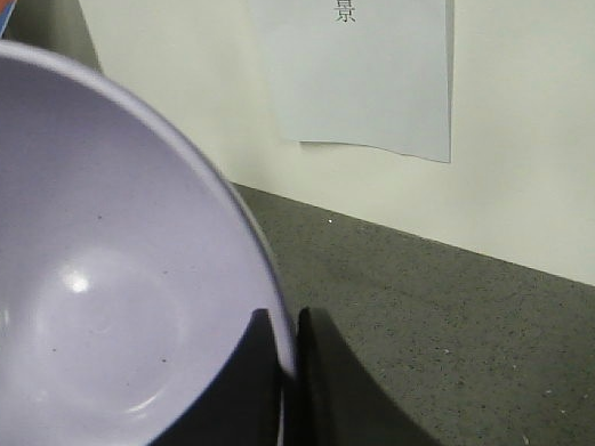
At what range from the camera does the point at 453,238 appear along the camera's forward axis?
0.647 m

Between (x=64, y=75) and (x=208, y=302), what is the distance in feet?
0.217

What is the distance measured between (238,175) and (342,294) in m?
0.296

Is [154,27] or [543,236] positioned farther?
[154,27]

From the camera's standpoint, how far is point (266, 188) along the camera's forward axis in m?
0.809

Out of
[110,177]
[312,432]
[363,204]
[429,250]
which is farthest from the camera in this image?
[363,204]

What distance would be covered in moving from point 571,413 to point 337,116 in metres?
0.367

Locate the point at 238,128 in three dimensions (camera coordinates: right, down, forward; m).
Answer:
(-0.081, -0.130, 0.769)

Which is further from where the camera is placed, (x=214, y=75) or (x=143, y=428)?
(x=214, y=75)

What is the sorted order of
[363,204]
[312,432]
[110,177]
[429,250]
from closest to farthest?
1. [312,432]
2. [110,177]
3. [429,250]
4. [363,204]

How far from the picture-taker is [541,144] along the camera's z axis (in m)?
0.513

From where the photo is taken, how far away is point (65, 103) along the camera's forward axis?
12.4 centimetres

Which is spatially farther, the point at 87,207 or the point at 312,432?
the point at 87,207

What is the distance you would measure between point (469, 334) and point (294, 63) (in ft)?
1.105

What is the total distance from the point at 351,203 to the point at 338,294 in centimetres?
14.4

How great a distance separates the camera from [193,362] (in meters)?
0.153

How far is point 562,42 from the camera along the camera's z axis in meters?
0.449

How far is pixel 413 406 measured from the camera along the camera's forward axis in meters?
0.497

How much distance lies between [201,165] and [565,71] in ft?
1.438

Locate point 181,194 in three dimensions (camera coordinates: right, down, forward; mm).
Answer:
(-28, -7, 137)

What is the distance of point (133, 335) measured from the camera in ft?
0.521

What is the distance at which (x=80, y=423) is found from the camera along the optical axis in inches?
6.23

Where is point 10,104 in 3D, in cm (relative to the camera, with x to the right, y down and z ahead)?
(-6.4, -2.7, 12.5)
